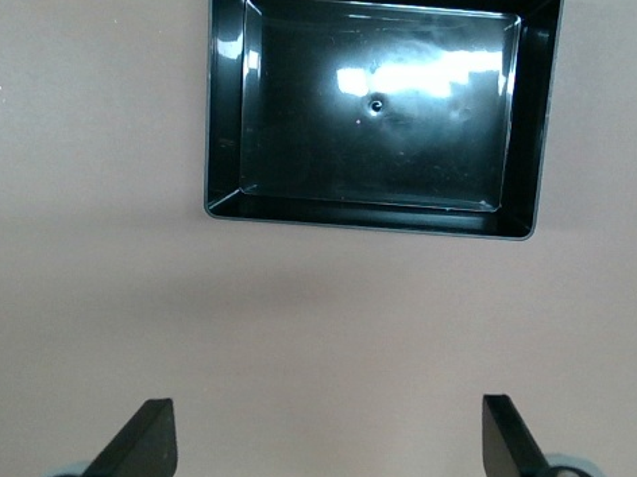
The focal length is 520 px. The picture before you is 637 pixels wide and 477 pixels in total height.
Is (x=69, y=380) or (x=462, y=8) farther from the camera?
(x=69, y=380)

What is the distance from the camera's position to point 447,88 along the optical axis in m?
0.559

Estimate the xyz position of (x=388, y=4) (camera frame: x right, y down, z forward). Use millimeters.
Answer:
(75, -252, 546)

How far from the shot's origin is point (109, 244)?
0.639m

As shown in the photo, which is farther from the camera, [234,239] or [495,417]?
[234,239]

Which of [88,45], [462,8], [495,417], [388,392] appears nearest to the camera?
[495,417]

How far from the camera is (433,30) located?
54.7 cm

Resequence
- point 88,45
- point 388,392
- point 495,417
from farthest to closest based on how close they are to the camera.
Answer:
point 388,392 → point 88,45 → point 495,417

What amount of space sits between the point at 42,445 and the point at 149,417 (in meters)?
0.684

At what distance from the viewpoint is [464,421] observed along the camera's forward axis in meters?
0.644

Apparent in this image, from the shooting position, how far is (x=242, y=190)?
1.997 feet

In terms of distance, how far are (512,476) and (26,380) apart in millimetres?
715

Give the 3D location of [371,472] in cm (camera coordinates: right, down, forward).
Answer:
(6.9, 29.9, 67.3)

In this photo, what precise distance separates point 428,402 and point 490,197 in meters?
0.264

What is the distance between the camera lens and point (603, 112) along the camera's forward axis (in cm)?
54.6

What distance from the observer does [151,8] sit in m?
0.573

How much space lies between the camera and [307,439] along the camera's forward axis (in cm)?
67.2

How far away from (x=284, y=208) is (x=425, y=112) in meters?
0.191

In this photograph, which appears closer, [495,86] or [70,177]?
[495,86]

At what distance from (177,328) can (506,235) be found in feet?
1.320

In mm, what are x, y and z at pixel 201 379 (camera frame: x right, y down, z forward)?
(-143, 174, 667)

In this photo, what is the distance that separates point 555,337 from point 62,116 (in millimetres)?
628

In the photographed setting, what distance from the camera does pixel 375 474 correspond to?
0.674m
